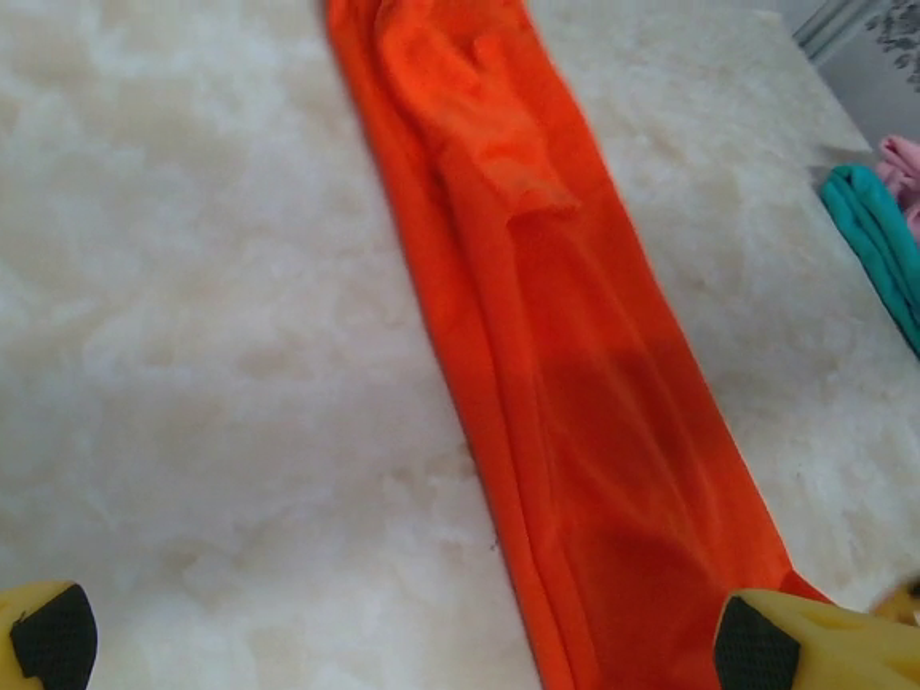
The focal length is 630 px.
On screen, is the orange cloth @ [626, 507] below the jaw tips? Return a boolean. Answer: False.
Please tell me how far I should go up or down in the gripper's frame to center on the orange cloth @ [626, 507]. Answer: It's 10.5 centimetres down.
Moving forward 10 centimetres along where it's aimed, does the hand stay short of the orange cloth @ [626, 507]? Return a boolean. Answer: True
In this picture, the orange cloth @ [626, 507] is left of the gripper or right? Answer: Right, I think.
